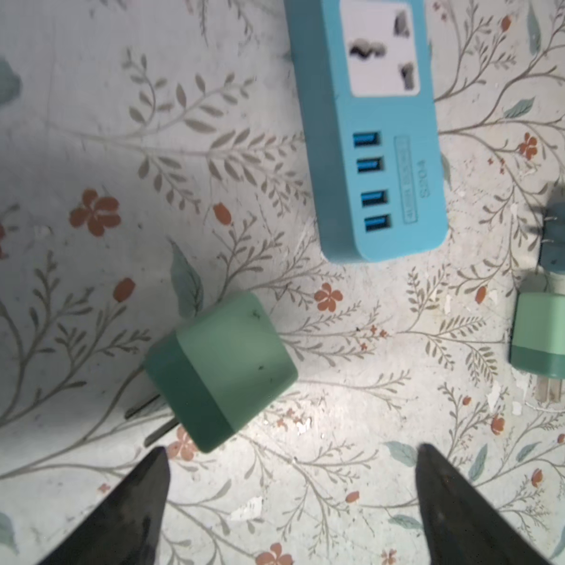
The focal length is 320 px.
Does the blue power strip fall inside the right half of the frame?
Yes

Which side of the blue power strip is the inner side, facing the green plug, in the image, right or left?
Left

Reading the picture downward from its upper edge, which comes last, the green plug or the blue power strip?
The green plug

